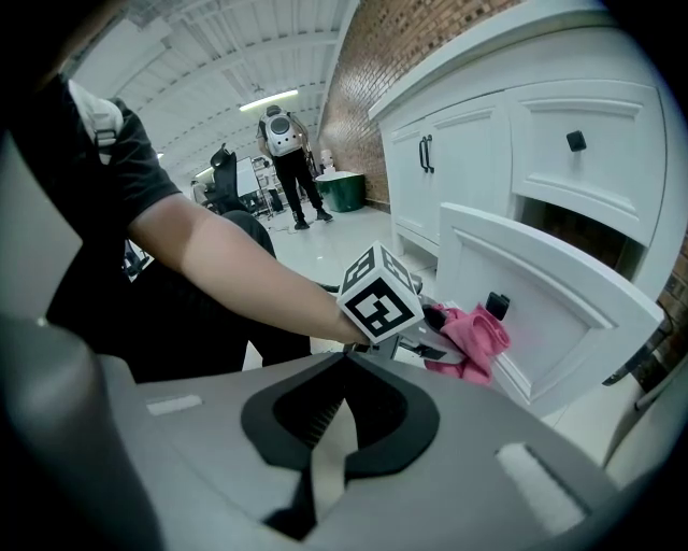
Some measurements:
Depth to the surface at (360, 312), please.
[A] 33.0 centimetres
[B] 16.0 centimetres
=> B
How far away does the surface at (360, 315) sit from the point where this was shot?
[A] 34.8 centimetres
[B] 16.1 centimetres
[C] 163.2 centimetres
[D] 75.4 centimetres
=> B
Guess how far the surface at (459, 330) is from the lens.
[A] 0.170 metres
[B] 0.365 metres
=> A
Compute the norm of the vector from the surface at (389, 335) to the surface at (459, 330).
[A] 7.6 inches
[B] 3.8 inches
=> B
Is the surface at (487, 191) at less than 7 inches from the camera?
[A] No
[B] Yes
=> A
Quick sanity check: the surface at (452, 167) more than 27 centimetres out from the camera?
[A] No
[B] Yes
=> B
